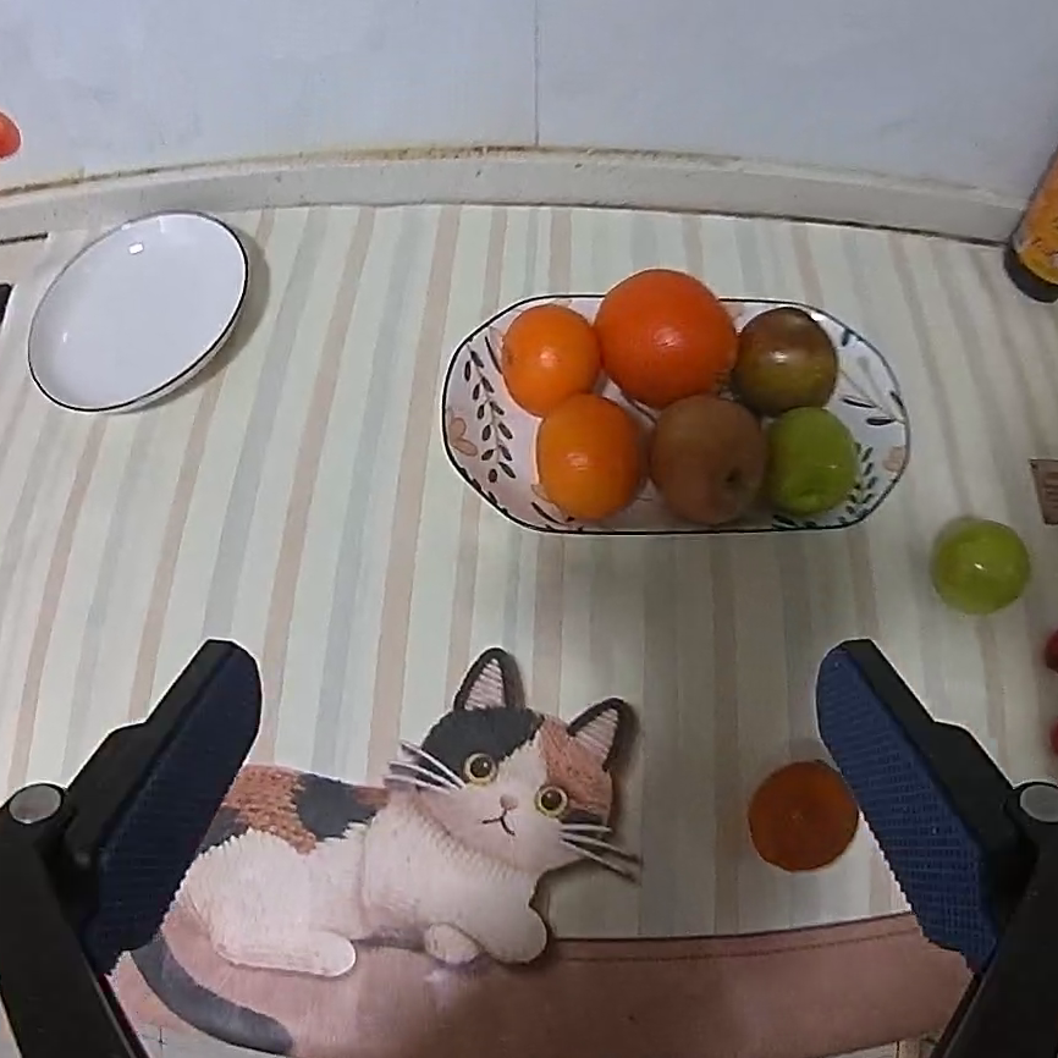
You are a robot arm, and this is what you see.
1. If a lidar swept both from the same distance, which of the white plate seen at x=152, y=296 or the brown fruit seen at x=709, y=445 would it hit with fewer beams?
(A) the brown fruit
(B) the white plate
A
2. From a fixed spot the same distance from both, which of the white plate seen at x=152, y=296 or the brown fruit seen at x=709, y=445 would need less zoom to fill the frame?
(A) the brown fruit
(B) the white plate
B
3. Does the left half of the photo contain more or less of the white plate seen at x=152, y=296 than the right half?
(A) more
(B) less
A
